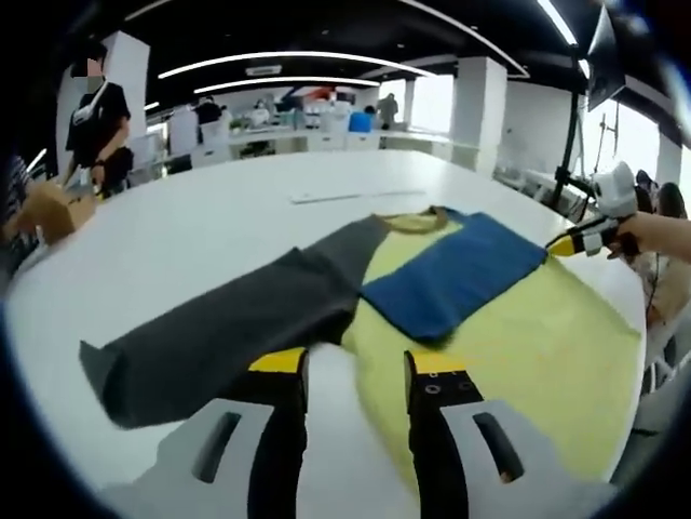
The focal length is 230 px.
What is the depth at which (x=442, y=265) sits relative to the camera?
0.24 meters

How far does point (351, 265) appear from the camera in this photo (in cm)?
23.5

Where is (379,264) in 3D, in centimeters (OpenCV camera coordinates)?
(2.5, 1.0, 23.9)

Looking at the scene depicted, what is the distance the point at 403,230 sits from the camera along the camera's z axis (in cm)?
30.6

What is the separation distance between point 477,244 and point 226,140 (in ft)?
7.66

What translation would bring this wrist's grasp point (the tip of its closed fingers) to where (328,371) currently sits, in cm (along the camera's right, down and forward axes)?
(-1.5, 2.8, 1.7)

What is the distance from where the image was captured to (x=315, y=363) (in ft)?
0.48

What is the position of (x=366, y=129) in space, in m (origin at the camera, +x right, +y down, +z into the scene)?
(0.129, -1.432, 2.344)

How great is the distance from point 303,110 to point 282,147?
1562 mm

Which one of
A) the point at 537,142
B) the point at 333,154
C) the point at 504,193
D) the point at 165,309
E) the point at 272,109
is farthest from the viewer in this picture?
the point at 272,109

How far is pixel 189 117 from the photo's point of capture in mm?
1421

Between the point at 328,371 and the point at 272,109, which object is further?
the point at 272,109

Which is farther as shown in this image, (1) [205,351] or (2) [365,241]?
(2) [365,241]

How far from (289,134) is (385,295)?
94.97 inches

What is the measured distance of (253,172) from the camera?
0.60m

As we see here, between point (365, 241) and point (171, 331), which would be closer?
point (171, 331)

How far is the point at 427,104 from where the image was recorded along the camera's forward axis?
456.3 centimetres

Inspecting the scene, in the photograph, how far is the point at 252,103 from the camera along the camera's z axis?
4.61 metres

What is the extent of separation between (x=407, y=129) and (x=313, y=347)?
4993 millimetres

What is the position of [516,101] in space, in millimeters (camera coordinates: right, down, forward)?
(3324, -3165, 3026)

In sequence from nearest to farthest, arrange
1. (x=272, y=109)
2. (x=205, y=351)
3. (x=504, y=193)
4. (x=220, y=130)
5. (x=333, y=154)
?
(x=205, y=351) < (x=504, y=193) < (x=333, y=154) < (x=220, y=130) < (x=272, y=109)

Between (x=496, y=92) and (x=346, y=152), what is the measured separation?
4242 mm

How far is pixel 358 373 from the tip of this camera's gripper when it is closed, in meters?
0.03

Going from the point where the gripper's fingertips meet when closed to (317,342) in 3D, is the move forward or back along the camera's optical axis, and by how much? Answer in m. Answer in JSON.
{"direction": "forward", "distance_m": 0.037}

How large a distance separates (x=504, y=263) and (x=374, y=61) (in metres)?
6.03

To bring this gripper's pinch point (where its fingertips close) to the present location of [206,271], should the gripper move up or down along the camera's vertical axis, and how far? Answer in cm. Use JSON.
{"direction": "up", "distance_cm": 3.1}

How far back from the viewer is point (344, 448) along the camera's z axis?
9.6 cm
